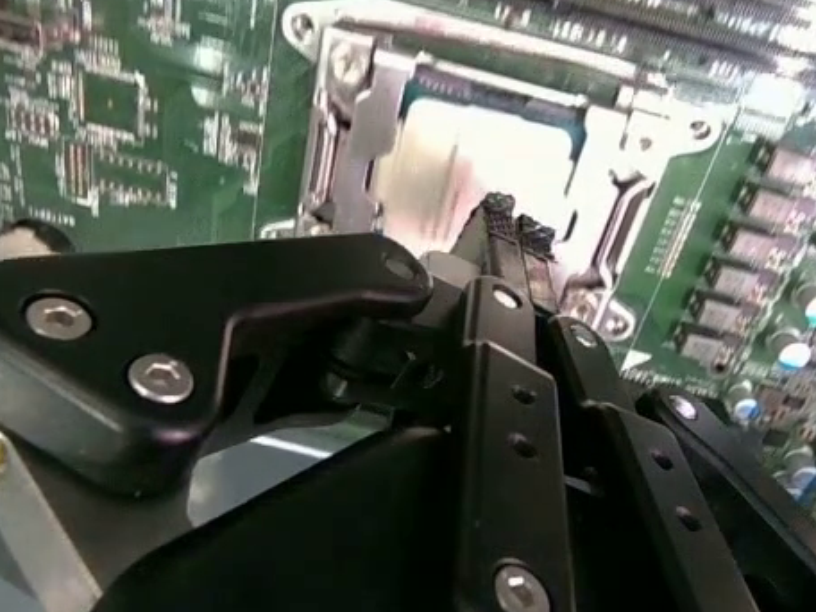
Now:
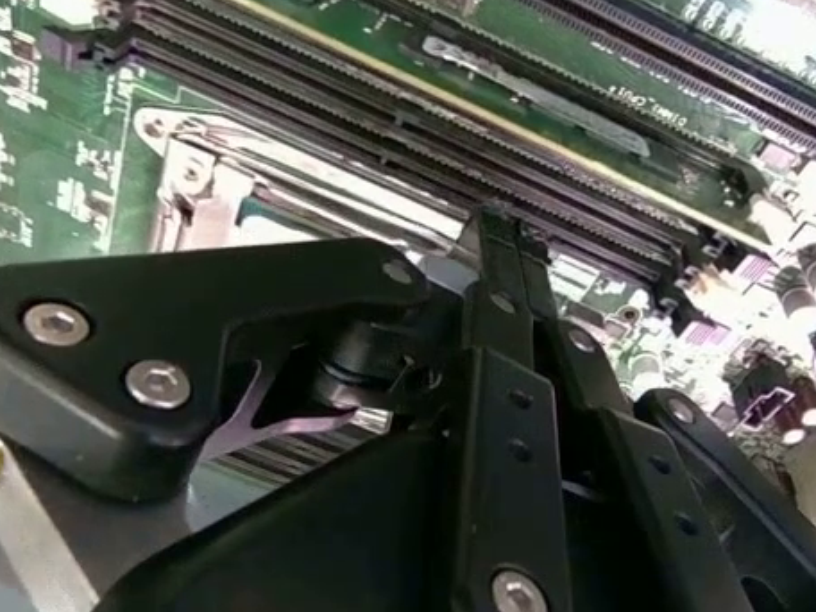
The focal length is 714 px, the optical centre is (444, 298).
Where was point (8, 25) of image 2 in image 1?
out of view
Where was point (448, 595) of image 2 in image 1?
on the gripper
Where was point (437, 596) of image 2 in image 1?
on the gripper
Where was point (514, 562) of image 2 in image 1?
on the gripper
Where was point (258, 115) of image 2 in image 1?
out of view
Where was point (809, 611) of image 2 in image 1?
on the gripper
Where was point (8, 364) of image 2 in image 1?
on the gripper
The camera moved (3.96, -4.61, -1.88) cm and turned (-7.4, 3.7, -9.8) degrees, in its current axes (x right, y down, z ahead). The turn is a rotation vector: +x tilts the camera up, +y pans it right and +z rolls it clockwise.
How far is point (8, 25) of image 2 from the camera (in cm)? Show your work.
Same point in image 1: out of view, so can't triangulate
Estimated depth ≈ 15.9 cm
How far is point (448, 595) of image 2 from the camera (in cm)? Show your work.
Same point in image 1: it moves with the camera, so can't triangulate
Estimated depth ≈ 6.1 cm
